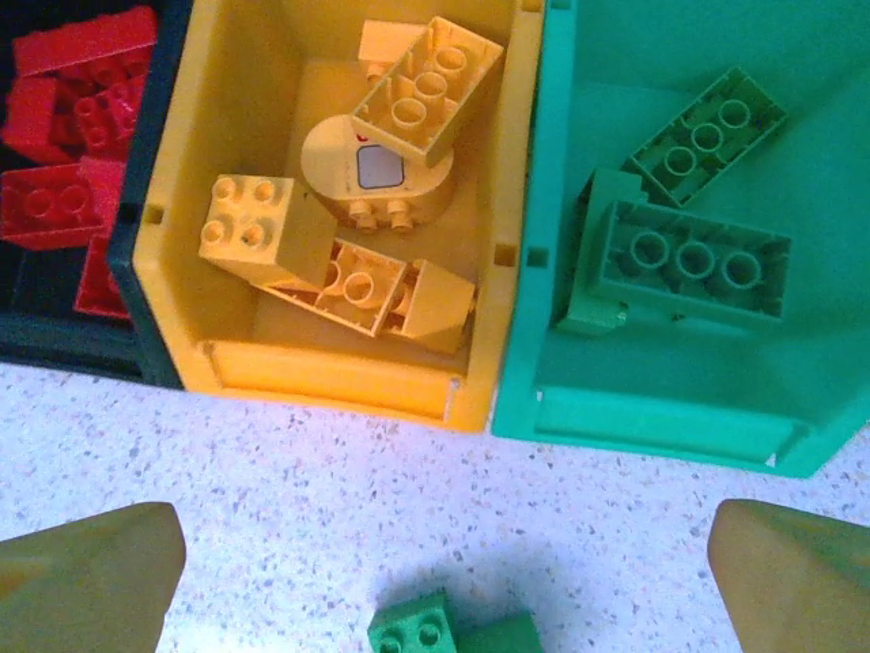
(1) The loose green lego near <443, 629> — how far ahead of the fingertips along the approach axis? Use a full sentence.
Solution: The along-axis distance from the fingertips to the loose green lego near <443, 629> works out to 6.4 cm.
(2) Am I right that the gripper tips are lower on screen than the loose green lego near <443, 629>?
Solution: No.
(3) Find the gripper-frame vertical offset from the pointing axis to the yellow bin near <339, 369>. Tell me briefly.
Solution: Move 2.7 cm down.
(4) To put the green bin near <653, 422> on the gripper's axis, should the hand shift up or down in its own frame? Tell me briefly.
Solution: It's down.
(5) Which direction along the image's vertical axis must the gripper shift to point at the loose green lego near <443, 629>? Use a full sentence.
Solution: For the fingers to point right at the loose green lego near <443, 629>, the wrist-cam view says move down.
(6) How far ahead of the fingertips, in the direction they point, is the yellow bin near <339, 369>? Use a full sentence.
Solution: The forward offset of the yellow bin near <339, 369> from the gripper's fingertips along the gripper's pointing direction is 10.1 cm.
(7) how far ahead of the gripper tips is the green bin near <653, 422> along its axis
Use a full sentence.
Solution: The along-axis distance from the fingertips to the green bin near <653, 422> works out to 8.9 cm.
